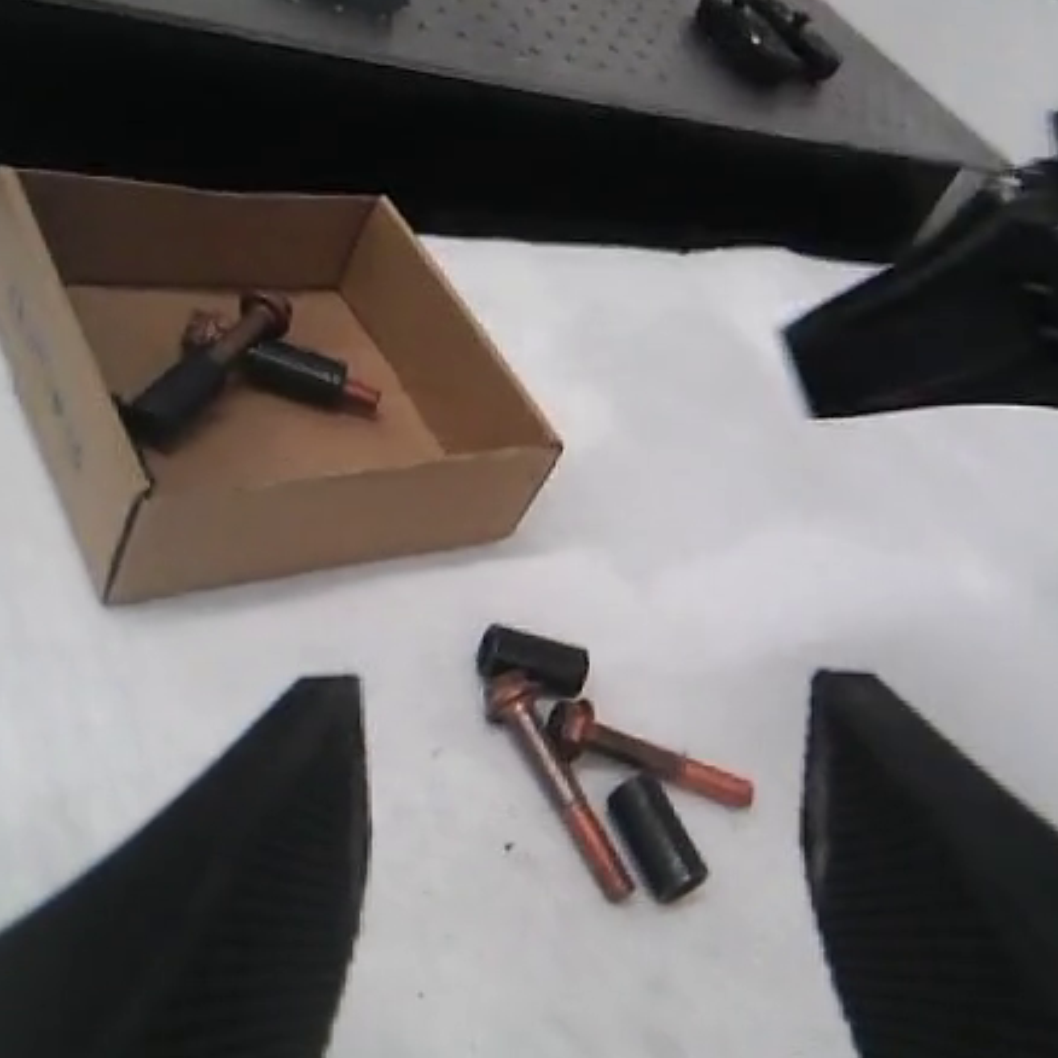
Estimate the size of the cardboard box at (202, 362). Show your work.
True span ≈ 15.4 cm
Edges: (17, 393), (472, 317)
Span in the image = √((472 - 17)² + (393 - 317)²) = 461 px
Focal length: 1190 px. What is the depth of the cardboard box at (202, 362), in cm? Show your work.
Distance = focal length × true span / span in the image = 1190 × 15.4 / 461 = 39.8 cm
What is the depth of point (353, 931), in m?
0.113
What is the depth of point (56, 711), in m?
0.312
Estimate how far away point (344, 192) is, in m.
0.601
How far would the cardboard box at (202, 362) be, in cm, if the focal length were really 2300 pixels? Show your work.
Distance = focal length × true span / span in the image = 2300 × 15.4 / 461 = 76.8 cm
